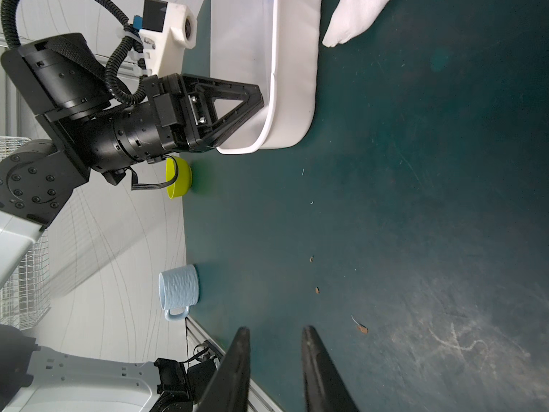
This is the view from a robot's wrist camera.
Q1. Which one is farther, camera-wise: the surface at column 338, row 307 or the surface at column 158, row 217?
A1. The farther one is the surface at column 158, row 217.

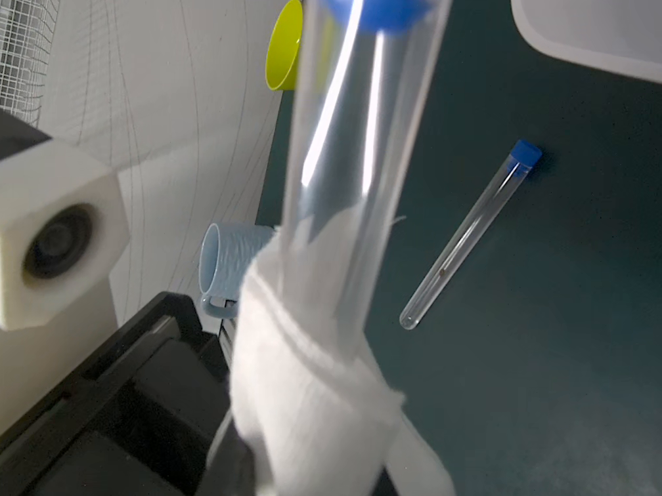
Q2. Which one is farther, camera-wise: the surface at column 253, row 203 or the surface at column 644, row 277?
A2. The farther one is the surface at column 253, row 203.

